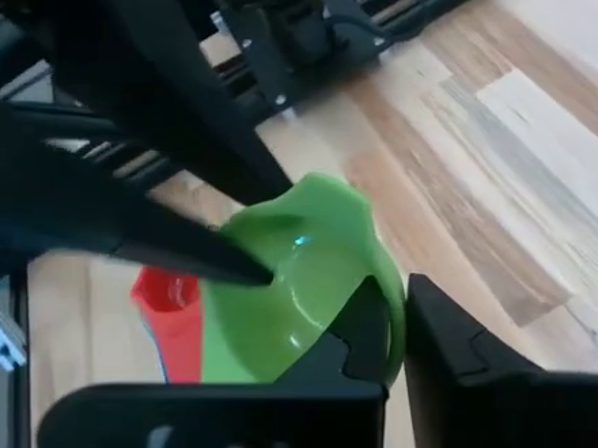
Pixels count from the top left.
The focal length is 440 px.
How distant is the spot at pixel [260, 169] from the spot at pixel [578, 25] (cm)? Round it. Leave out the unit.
38
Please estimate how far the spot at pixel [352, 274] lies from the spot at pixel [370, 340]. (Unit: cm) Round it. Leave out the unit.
5
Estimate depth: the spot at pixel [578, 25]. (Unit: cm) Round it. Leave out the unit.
35
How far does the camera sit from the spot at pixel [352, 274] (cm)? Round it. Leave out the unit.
12
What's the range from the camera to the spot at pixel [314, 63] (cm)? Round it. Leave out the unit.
42
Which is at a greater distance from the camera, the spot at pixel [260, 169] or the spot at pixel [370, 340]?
spot at pixel [260, 169]
